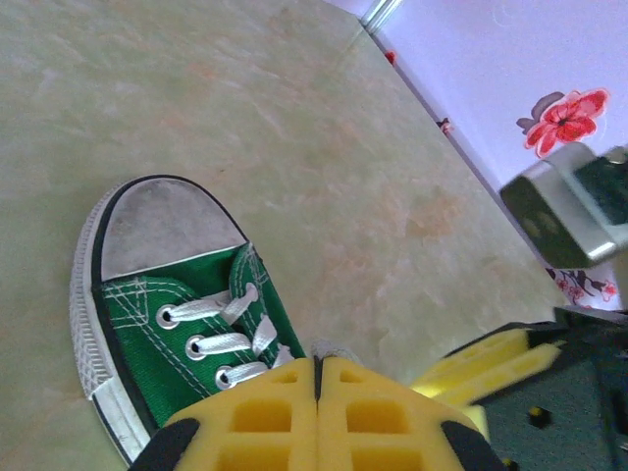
Could you estimate how far the point at <378, 240> is from the camera? Round it. 34 cm.
What's the camera depth reading for the point at <503, 403>? Round it. 11 cm.
Can you tell how far the point at <543, 143> is from the camera? Round it. 60 cm.
What is the distance between the camera and the point at <502, 243>? Round it. 53 cm.
